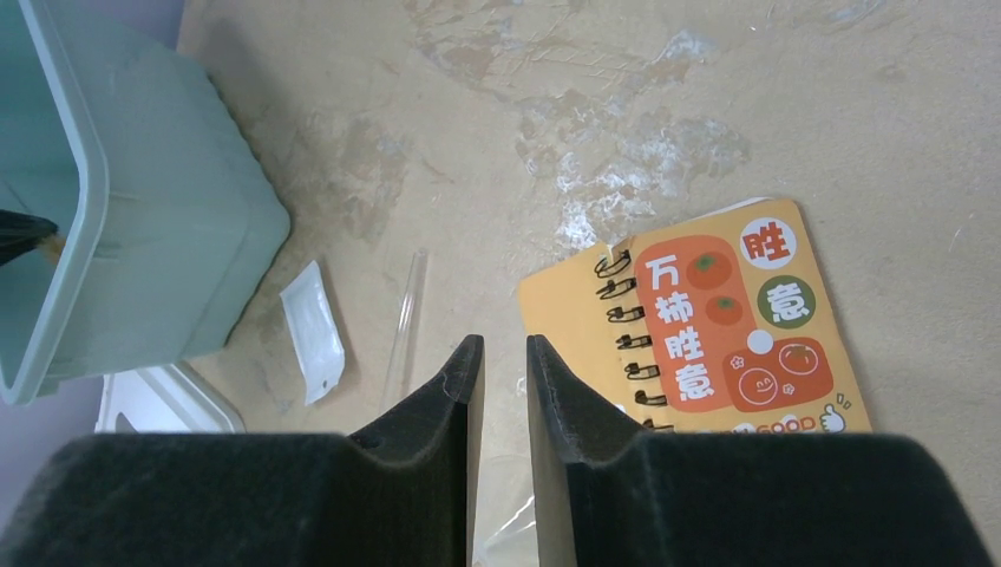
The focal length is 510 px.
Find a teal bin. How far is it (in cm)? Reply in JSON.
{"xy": [130, 164], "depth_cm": 32.0}
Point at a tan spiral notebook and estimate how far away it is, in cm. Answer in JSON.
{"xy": [682, 315], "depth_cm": 21.5}
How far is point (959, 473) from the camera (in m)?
0.18
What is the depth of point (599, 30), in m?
0.27
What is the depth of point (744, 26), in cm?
22.9
